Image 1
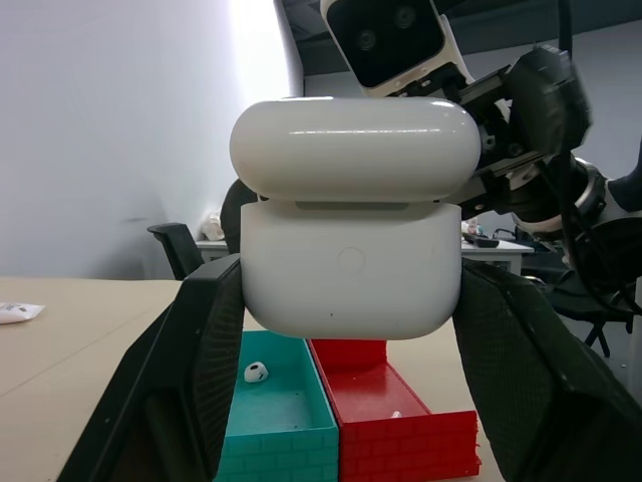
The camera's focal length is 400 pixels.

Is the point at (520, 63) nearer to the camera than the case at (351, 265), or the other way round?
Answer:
The case at (351, 265)
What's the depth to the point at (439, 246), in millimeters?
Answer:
85 mm
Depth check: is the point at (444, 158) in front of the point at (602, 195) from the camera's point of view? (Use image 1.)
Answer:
Yes
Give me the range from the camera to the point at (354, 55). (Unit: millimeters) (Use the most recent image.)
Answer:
168 mm
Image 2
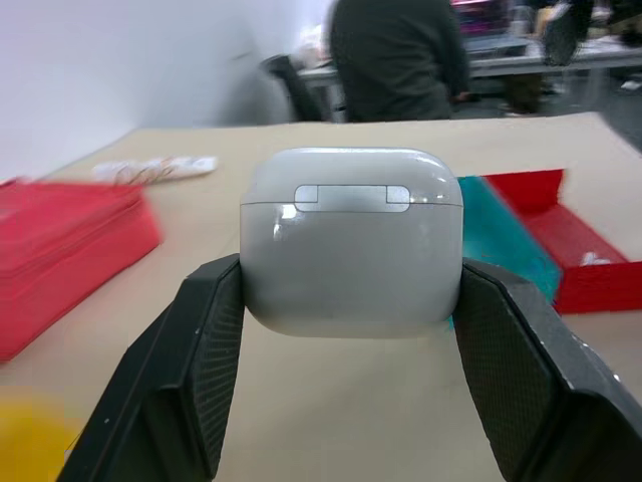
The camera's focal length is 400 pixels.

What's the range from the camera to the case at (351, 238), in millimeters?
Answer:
86 mm
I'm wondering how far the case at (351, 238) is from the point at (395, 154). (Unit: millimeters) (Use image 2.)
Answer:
23 mm
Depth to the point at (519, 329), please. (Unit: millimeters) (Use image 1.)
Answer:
65 mm
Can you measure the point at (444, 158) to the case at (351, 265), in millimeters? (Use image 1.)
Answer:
29 mm
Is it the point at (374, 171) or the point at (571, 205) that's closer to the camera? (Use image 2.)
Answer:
The point at (374, 171)
